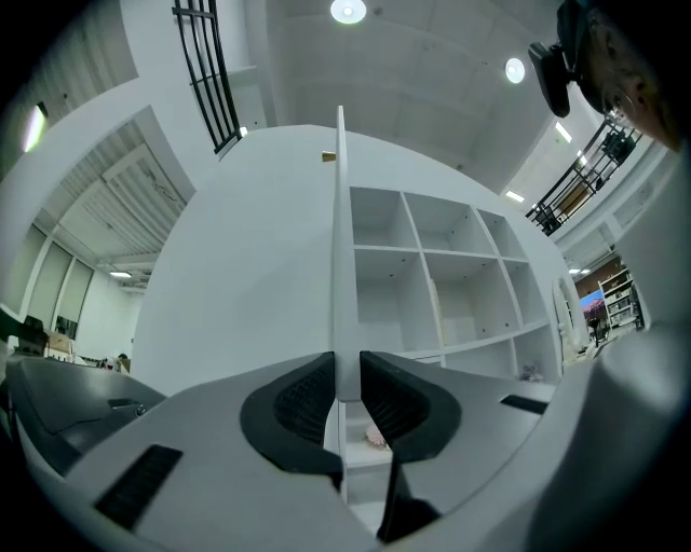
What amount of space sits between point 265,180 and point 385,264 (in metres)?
1.139

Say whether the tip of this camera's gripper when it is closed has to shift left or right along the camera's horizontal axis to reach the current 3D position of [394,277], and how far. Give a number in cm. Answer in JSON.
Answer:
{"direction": "right", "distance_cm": 20.7}

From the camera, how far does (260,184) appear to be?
1.052m

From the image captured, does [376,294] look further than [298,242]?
No

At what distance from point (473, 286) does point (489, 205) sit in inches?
44.01

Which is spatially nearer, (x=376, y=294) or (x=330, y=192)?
(x=376, y=294)

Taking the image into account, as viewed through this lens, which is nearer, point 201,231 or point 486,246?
point 486,246

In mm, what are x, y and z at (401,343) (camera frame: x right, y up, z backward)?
(224, -279, -611)

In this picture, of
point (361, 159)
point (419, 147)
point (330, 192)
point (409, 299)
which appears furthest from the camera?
point (419, 147)

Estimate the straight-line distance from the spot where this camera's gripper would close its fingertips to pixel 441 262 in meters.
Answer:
0.609

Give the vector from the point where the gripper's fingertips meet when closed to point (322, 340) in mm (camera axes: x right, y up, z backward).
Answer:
(-104, -218, -531)

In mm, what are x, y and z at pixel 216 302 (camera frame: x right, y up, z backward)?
(-632, -136, -670)

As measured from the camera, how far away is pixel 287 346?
61.9 cm

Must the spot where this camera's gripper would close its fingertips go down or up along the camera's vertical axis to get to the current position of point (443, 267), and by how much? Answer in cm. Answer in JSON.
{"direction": "up", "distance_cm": 8.2}

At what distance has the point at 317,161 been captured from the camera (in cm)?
122.4

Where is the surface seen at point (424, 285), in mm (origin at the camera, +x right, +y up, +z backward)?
(253, -33, -489)

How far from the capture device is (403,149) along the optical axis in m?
1.465

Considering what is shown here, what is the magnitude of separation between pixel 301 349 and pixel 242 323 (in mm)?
296

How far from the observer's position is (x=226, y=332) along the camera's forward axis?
0.619 meters

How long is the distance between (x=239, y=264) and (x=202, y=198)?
855mm

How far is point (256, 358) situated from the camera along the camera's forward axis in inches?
23.14

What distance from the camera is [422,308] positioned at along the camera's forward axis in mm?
493

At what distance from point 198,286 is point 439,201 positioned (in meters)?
1.323

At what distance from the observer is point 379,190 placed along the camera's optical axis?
659mm

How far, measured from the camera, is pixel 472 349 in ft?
2.049

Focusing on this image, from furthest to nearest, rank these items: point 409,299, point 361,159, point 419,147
point 419,147, point 361,159, point 409,299

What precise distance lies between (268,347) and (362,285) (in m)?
0.485
